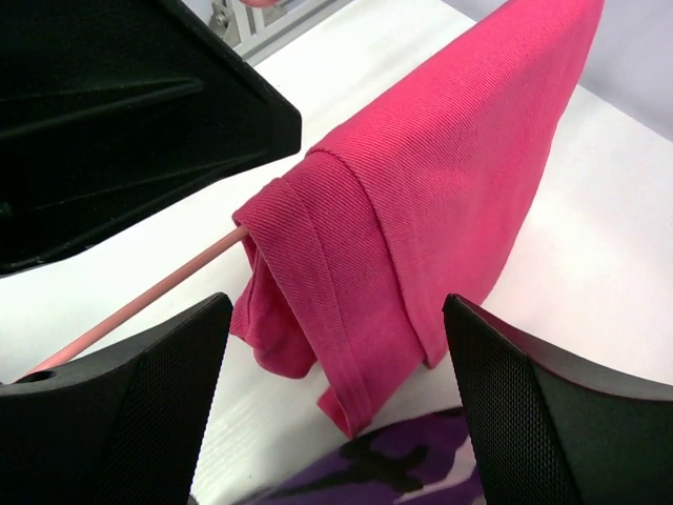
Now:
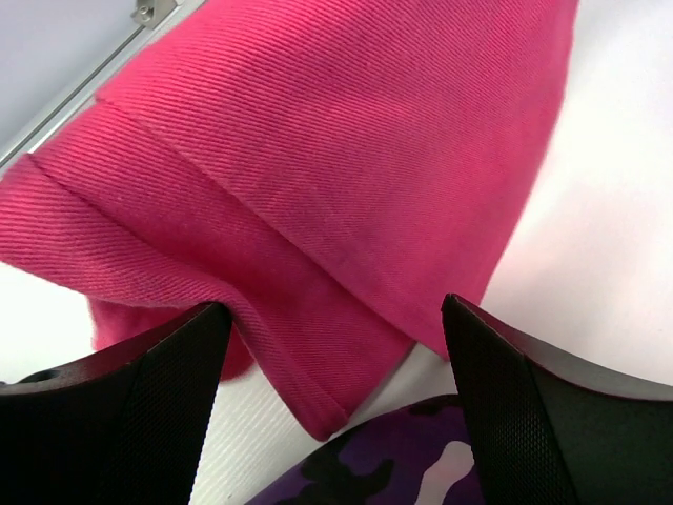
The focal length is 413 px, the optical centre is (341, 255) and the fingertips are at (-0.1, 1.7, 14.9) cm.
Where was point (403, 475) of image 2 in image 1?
[436, 454]
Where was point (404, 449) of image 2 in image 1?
[435, 438]
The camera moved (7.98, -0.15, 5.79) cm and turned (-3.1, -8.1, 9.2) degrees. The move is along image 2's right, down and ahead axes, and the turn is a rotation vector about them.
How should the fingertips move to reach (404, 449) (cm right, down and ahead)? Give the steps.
Same point in image 1: (435, 438)
Lens distortion: small
With the camera's turn undone = (435, 438) rotated by (3.1, 8.1, -9.2) degrees = (523, 398)
Disparity in x = 523 - 404 = 119 px
Pixels from centre = 523 - 341 = 182 px
Depth = (focal length * move right - pixels from centre * move ahead) / disparity = (413 * 7.98 - 182 * 5.79) / 119 = (3295.74 - 1053.78) / 119 = 2241.96 / 119 = 18.8 cm
Right of the camera = (x - centre x) * depth / focal length = (404 - 341) * 18.8 / 413 = 2.9 cm
Down from the camera = (y - centre y) * depth / focal length = (449 - 255) * 18.8 / 413 = 8.8 cm
Offset = (right, down, depth) - fingertips = (2.9, 8.8, 18.8) - (-0.1, 1.7, 14.9) = (3.0, 7.1, 3.9) cm
Would closing now pinch that exact spot? no
